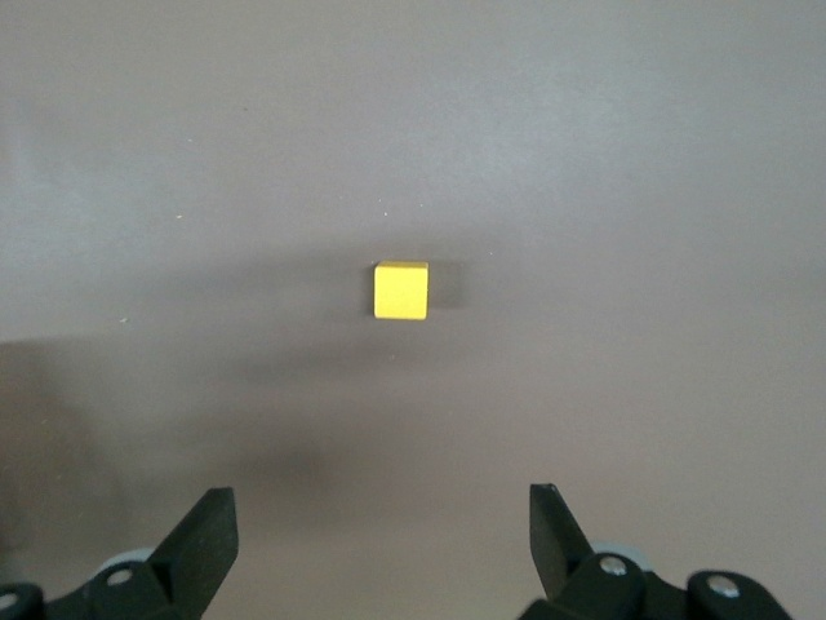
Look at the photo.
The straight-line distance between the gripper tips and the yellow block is 13 in.
